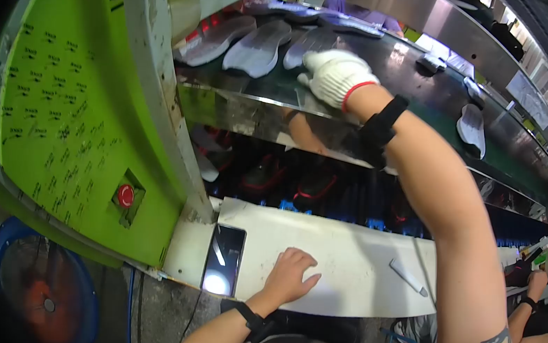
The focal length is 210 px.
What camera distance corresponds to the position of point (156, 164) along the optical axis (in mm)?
387

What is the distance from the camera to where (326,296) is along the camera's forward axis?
0.440 m

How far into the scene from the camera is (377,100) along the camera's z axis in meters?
0.231

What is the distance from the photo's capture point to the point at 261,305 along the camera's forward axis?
361 mm

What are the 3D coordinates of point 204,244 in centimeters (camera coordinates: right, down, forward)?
(-17.0, 17.4, 47.3)

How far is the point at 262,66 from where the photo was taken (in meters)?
0.359

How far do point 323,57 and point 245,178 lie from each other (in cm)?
38.6

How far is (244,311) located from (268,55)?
0.509 m

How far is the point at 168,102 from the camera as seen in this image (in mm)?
206

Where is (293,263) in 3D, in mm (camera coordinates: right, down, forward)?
(38, 195, 426)

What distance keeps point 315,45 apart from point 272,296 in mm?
575

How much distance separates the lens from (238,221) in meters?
0.519

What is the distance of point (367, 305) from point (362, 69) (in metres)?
0.526

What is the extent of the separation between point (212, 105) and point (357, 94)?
31.5 cm

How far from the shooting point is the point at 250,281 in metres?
0.443

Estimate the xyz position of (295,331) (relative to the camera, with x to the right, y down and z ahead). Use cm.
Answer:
(4.8, 49.1, 52.2)

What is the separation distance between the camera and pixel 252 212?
0.538 metres
